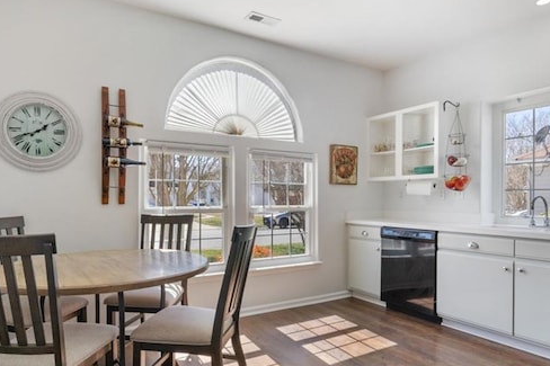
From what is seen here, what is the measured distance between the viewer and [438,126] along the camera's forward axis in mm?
3910

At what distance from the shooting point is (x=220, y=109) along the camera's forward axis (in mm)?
3548

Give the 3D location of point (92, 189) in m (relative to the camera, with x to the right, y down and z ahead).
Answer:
(-1.42, 0.05, 2.77)

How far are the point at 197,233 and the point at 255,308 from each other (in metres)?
0.94

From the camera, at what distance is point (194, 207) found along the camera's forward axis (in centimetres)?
331

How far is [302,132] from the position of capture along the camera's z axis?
399 centimetres

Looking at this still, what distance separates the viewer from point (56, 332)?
135 cm

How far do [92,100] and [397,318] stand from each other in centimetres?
327

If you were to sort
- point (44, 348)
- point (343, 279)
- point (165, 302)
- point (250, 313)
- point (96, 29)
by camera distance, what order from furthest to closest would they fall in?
point (343, 279) → point (250, 313) → point (96, 29) → point (165, 302) → point (44, 348)

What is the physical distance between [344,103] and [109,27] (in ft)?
8.51

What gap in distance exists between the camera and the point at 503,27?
359cm

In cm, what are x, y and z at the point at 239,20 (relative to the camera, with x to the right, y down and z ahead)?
(-32, -144, 329)

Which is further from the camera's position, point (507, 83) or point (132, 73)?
point (507, 83)

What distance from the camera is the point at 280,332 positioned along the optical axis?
10.1ft

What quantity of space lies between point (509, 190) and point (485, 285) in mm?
1081

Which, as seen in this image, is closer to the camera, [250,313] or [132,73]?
[132,73]

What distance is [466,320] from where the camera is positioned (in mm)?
3172

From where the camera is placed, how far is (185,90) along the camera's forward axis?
337cm

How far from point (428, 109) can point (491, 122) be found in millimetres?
588

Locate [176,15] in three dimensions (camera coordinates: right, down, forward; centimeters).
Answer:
(-86, -145, 317)

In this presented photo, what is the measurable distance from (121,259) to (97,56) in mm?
1684

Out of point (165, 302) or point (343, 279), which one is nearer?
point (165, 302)

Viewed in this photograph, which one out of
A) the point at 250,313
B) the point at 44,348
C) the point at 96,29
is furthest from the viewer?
the point at 250,313
